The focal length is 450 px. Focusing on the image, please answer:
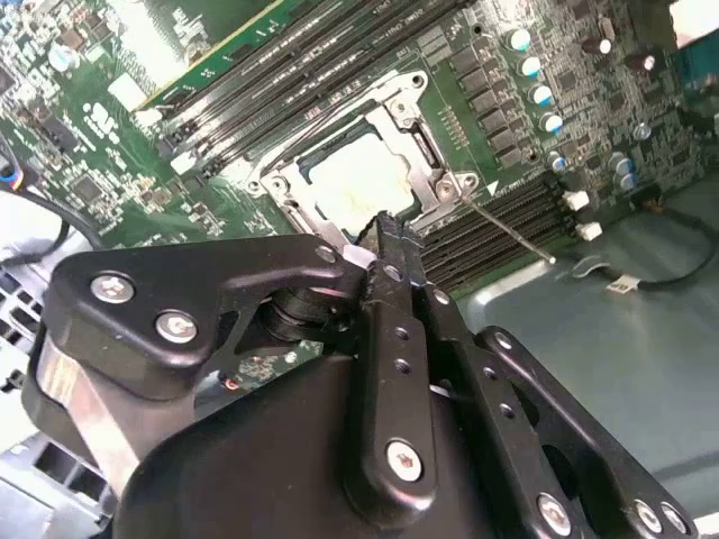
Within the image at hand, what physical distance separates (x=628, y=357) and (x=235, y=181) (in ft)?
0.64

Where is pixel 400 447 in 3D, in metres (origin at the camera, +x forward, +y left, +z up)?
(0.064, -0.006, -0.026)

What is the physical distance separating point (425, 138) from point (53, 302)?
0.18 meters

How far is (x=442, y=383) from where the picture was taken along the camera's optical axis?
0.323 feet

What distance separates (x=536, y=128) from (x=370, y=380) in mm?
181

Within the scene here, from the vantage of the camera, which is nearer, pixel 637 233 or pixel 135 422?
pixel 135 422

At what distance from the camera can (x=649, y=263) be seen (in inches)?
8.16

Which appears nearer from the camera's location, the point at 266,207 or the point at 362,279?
the point at 362,279

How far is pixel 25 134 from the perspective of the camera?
0.21 m

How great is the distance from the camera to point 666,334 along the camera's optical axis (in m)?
0.18

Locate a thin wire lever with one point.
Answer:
(512, 231)

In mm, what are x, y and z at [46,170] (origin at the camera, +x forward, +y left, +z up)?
(222, 156, 49)

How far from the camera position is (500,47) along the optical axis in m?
0.19

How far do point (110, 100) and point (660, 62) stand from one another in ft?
0.82

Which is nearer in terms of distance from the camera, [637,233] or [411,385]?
[411,385]

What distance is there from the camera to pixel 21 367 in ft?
0.62

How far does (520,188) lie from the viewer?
22.6 centimetres

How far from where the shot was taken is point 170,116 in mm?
201
